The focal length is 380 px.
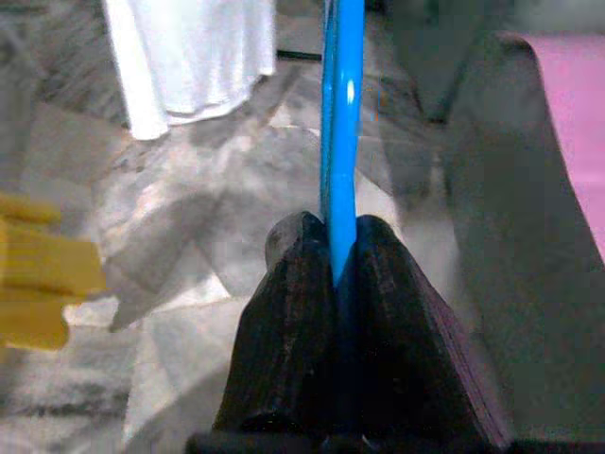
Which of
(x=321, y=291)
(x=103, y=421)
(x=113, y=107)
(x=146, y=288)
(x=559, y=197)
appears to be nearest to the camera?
(x=321, y=291)

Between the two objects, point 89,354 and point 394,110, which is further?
point 394,110

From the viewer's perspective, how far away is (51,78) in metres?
1.089

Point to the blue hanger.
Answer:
(340, 114)

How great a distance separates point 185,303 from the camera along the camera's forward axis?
75.3 cm

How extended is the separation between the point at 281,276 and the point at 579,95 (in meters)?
0.580

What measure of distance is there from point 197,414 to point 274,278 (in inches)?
26.61

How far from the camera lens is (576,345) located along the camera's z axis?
44.9 cm

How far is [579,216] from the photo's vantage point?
0.434m

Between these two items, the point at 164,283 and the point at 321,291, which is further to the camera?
the point at 164,283

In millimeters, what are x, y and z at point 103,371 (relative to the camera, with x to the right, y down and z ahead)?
(-351, 259, 675)

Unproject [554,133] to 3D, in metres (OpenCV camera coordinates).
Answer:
(0.317, -0.114, 0.478)

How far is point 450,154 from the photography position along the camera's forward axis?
862 millimetres

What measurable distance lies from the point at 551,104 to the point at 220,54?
62.2 cm

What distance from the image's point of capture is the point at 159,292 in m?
0.762

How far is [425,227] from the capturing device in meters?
0.879

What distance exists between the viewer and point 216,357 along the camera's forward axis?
69.8 cm

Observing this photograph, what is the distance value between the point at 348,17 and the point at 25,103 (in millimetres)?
1245
